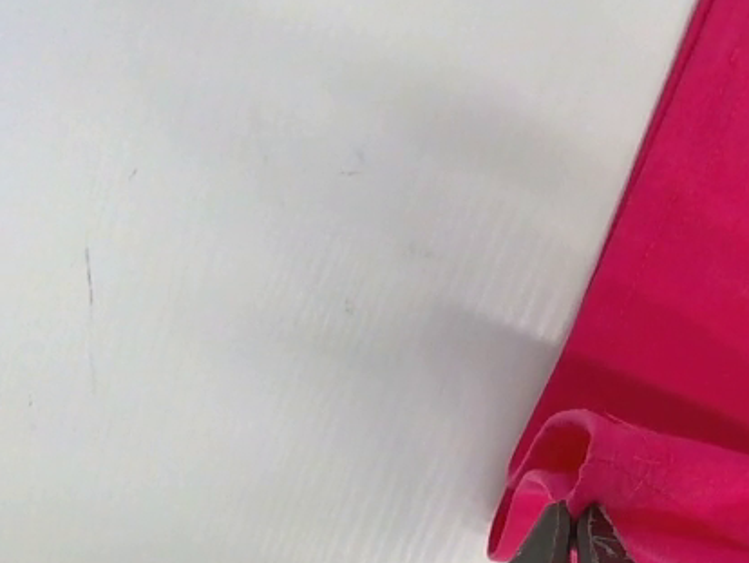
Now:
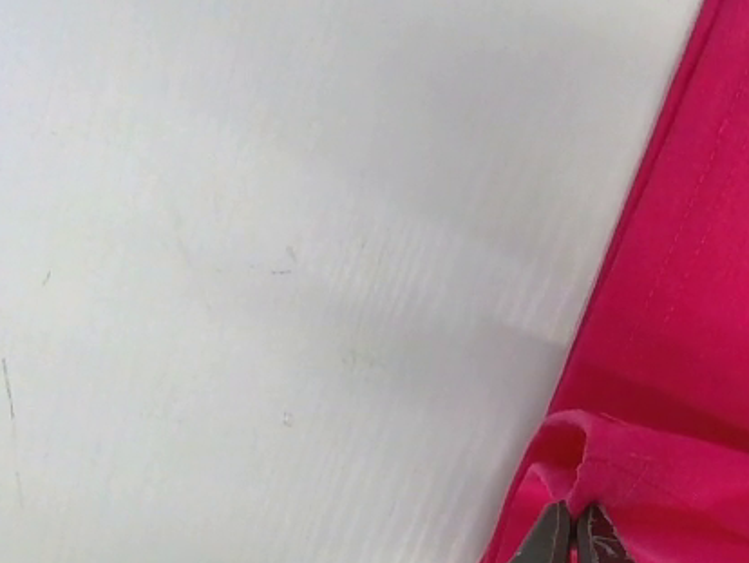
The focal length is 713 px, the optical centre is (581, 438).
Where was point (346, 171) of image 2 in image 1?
[412, 83]
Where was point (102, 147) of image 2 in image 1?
[192, 56]
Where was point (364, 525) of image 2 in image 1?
[416, 404]
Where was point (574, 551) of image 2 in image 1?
on the gripper
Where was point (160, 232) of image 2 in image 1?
[241, 133]
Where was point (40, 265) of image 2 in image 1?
[128, 160]
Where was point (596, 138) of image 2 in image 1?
[628, 62]
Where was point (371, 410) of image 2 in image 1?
[427, 297]
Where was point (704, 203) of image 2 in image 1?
[718, 120]
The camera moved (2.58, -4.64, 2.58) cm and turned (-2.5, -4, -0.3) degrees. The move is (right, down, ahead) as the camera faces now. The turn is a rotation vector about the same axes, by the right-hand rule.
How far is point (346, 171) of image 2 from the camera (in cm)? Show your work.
In image 1: (412, 83)
Lens distortion: small
Without the rotation = (412, 83) rotated by (2.5, 4, 0.3) degrees = (463, 48)
Parallax in y = 48 - 171 = -123 px
Pixels from centre = 48 - 438 = -390 px
Depth = (focal length * move down - pixels from centre * move ahead) / parallax = (713 * (-4.64) - (-390) * 2.58) / (-123) = (-3308.32 - (-1006.2)) / (-123) = -2302.12 / (-123) = 18.7 cm
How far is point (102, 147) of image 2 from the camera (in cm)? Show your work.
In image 1: (192, 56)
Lens distortion: too large to triangulate
Estimated depth ≈ 18.4 cm
